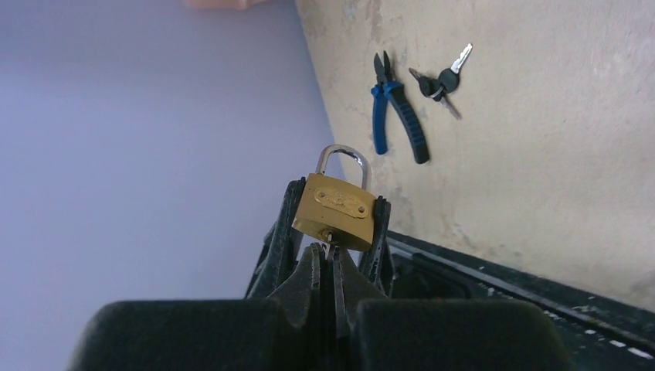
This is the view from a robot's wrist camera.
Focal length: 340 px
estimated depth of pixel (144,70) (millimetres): 629
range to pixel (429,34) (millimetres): 352
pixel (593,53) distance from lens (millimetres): 215
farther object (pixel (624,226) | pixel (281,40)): pixel (281,40)
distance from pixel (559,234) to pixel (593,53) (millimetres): 144
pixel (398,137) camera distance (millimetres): 474
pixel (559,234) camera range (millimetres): 280
